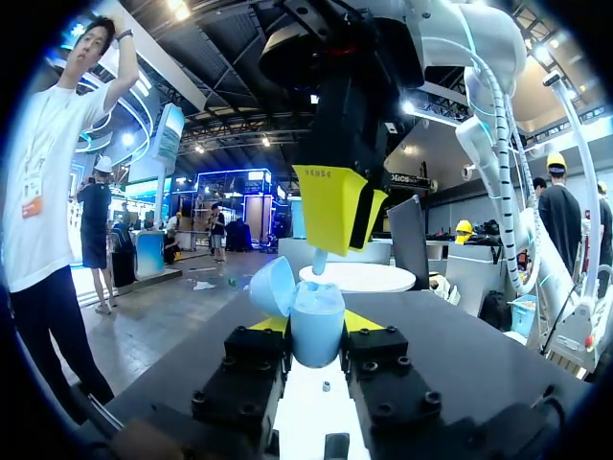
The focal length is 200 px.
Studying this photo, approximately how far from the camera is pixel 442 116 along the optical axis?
2.69 metres

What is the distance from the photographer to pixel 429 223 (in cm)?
533.9

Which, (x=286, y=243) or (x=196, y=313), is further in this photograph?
(x=196, y=313)

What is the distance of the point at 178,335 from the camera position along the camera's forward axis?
1172 mm

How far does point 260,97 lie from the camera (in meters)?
4.85

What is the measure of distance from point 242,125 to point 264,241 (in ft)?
13.52

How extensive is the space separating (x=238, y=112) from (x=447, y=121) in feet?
18.97

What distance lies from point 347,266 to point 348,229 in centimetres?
121.3

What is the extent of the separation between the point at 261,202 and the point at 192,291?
3616mm

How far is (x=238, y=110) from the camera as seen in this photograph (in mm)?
5157

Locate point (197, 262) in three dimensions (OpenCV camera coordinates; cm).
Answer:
(-272.4, 63.4, 406.7)

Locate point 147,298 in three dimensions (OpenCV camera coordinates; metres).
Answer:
(-1.978, 0.753, 1.675)

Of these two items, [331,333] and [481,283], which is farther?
[481,283]

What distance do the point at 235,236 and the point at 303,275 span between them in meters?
4.22

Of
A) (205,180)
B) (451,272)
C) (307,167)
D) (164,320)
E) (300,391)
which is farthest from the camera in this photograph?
(205,180)

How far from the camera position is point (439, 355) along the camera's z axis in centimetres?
26.0

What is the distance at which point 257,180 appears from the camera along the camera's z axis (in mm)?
5805

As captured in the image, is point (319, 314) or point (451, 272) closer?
point (319, 314)

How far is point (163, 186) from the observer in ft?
8.63

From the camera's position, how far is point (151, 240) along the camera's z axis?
222.3 centimetres

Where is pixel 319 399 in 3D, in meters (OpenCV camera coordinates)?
(0.004, 0.200, 0.185)

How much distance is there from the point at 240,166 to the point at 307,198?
277.95 inches

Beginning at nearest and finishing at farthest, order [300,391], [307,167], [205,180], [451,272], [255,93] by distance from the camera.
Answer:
[307,167]
[300,391]
[451,272]
[255,93]
[205,180]
